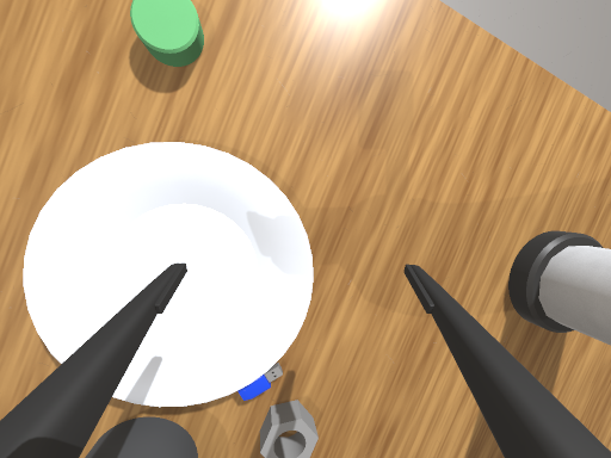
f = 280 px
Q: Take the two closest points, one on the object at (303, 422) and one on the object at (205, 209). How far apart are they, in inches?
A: 1.4
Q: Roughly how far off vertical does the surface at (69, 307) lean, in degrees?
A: 70
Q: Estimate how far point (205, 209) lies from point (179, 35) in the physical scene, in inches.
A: 4.2
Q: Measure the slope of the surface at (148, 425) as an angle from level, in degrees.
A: 87
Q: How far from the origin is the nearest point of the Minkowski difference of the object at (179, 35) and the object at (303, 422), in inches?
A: 10.2
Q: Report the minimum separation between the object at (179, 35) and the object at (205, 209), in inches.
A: 2.0
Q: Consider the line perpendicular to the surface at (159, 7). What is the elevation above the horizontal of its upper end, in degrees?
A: 90
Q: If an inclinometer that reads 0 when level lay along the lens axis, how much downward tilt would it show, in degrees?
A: 78
